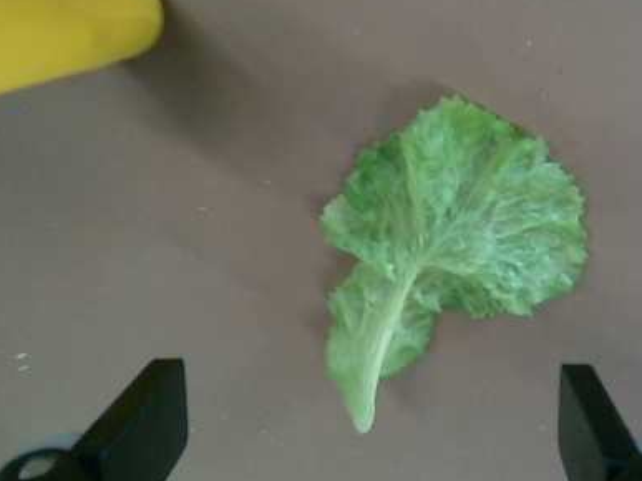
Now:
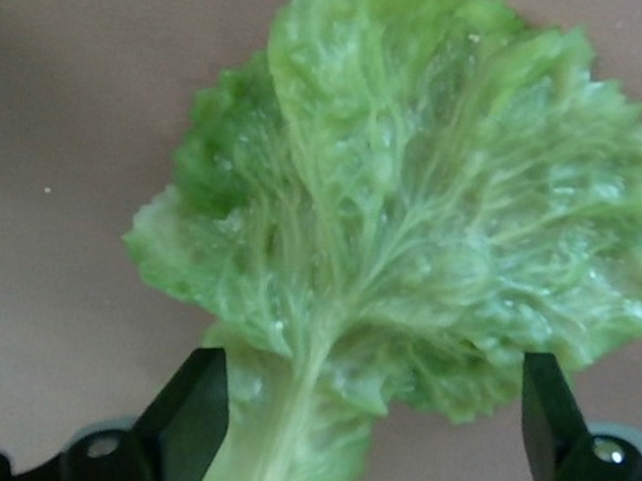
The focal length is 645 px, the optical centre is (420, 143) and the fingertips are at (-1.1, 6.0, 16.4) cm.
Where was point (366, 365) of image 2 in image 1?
[431, 287]
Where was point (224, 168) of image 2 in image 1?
[369, 188]
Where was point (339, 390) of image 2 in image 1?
[418, 299]
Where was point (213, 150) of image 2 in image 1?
[364, 179]
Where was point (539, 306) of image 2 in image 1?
[517, 270]
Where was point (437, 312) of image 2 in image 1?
[466, 266]
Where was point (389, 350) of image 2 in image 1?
[442, 281]
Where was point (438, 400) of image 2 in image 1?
[467, 306]
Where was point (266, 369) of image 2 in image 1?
[382, 286]
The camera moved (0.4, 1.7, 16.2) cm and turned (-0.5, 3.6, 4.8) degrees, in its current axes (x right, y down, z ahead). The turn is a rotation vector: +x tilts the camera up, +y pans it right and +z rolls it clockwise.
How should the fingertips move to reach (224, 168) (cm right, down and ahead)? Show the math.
Match in image 1: (369, 188)
Lens distortion: small
Without the rotation = (369, 188) rotated by (0.5, -3.6, -4.8) degrees = (332, 188)
Disparity in x = 332 - 224 = 108 px
Pixels from centre = 332 - 420 = -88 px
Depth = (focal length × move right - pixels from centre × move ahead) / disparity = (645 × 0.4 - (-88) × 16.2) / 108 = (258 - (-1425.6)) / 108 = 1683.6 / 108 = 15.6 cm
Right of the camera = (x - centre x) × depth / focal length = (224 - 420) × 15.6 / 645 = -4.7 cm
Down from the camera = (y - centre y) × depth / focal length = (168 - 143) × 15.6 / 645 = 0.6 cm
From the fingertips = (right, down, depth) - fingertips = (-4.7, 0.6, 15.6) - (-1.1, 6.0, 16.4) = (-3.6, -5.4, -0.8) cm
Between the fingers? no
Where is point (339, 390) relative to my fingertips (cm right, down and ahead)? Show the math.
Match in image 1: (418, 299)
Lens distortion: small
Without the rotation = (418, 299) rotated by (0.5, -3.6, -4.8) degrees = (390, 295)
Disparity in y = 295 - 390 = -95 px
Pixels from centre = 295 - 143 = 152 px
Depth = (focal length × move down - pixels from centre × move ahead) / disparity = (645 × 1.7 - 152 × 16.2) / (-95) = (1096.5 - 2462.4) / (-95) = -1365.9 / (-95) = 14.4 cm
Right of the camera = (x - centre x) × depth / focal length = (339 - 420) × 14.4 / 645 = -1.8 cm
Down from the camera = (y - centre y) × depth / focal length = (390 - 143) × 14.4 / 645 = 5.5 cm
From the fingertips = (right, down, depth) - fingertips = (-1.8, 5.5, 14.4) - (-1.1, 6.0, 16.4) = (-0.7, -0.5, -2.0) cm
Between the fingers? yes
